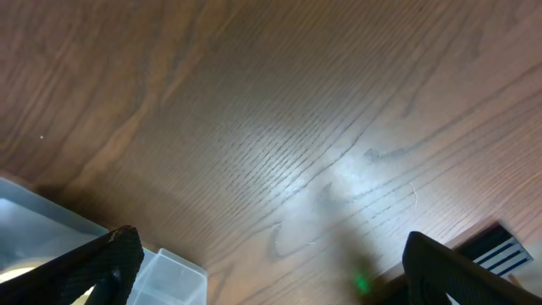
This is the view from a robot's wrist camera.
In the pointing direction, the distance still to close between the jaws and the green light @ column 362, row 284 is 18.7 centimeters.
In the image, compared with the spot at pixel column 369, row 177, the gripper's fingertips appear lower.
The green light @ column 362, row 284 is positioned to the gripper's right.
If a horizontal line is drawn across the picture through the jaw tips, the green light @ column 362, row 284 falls below it.
